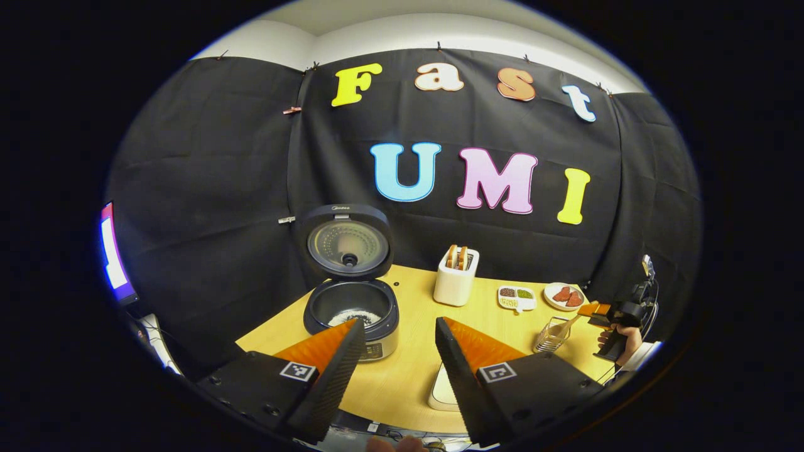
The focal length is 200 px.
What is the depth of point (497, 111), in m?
0.699
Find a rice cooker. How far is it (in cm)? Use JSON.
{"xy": [350, 313], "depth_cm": 50.8}
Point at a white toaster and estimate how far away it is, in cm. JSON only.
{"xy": [456, 284], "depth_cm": 63.3}
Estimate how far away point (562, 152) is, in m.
0.652
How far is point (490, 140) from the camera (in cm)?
75.4
